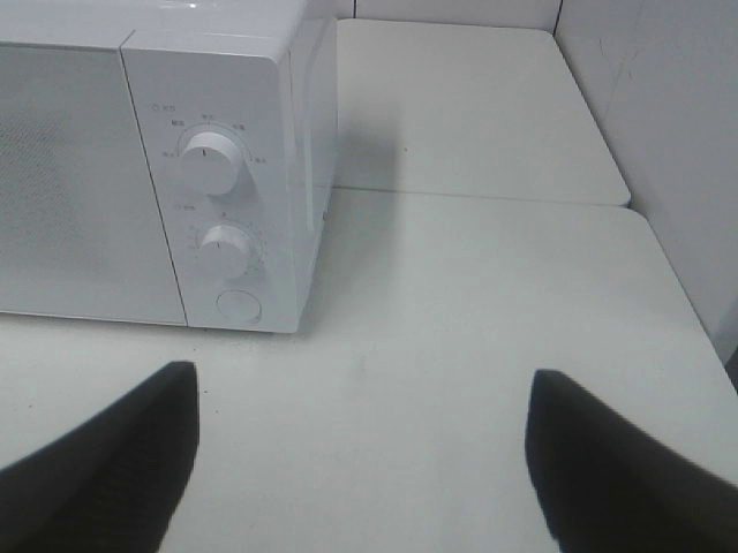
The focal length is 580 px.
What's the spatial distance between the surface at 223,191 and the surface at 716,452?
39.6 centimeters
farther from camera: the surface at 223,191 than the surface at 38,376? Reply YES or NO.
NO
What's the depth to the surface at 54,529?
6.3 centimeters
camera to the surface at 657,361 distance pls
48.7 centimeters
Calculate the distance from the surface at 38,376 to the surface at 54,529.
45.6 centimeters
